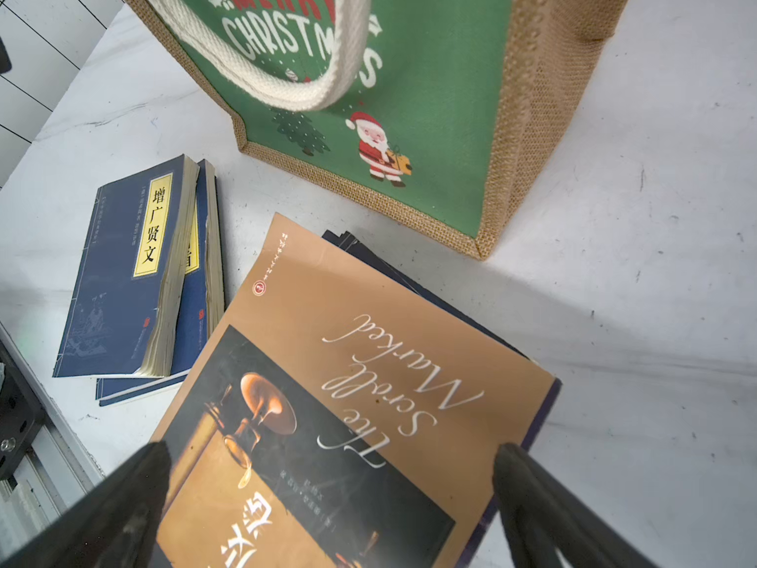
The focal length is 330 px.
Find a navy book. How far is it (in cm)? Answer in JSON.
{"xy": [124, 301], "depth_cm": 28.4}
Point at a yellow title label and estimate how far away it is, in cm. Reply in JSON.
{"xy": [161, 186], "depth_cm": 30.9}
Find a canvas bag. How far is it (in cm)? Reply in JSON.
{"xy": [404, 89], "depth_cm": 15.8}
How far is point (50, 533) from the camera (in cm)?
6.2
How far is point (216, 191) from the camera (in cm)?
33.4
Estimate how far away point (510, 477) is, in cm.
8.9
